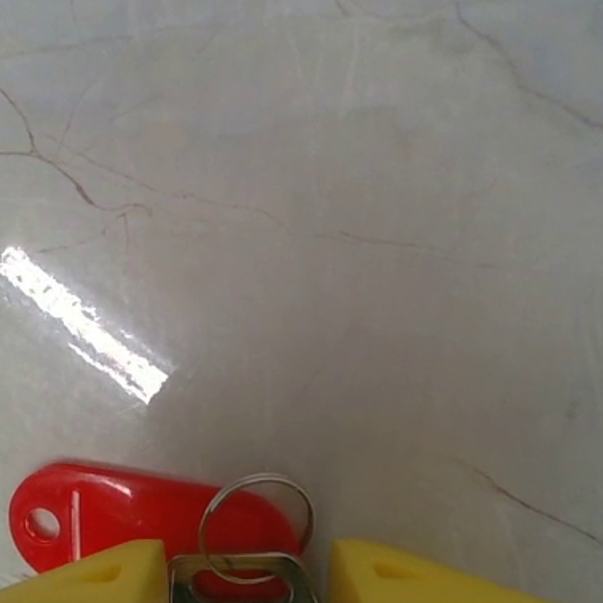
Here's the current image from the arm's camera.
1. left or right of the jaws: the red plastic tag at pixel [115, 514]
left
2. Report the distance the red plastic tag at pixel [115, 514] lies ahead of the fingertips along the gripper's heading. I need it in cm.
about 0.8 cm
